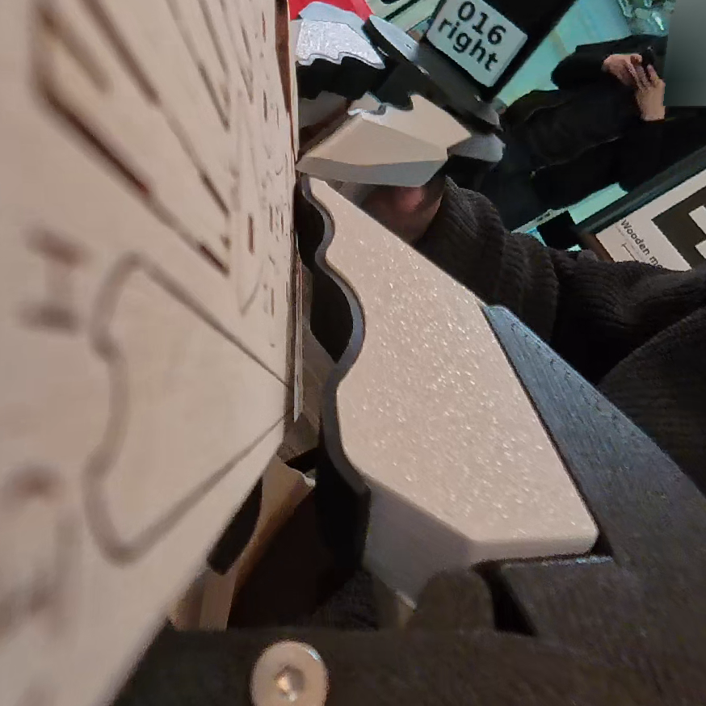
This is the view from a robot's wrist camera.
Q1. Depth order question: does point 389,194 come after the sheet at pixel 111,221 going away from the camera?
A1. yes

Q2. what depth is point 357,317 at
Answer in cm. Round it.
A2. The depth is 9 centimetres.

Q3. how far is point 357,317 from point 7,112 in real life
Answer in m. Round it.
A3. About 0.07 metres.

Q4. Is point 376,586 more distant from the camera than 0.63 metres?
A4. no

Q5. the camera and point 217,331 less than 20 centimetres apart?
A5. yes

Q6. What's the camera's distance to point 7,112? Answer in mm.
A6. Roughly 31 millimetres from the viewpoint.

